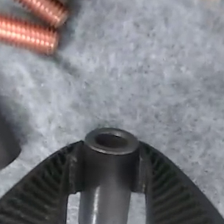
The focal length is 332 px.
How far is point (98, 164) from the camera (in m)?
0.110
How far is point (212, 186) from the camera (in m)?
0.139
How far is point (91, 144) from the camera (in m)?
0.112
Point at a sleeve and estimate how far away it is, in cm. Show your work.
Pixel: (106, 188)
Edges: (81, 182), (137, 182)
Apparent size = 137 − 81 = 56 px
True size ≈ 2.0 cm
Distance from the camera = focal length × true size ÷ apparent size = 332 × 2.0 ÷ 56 = 11.9 cm
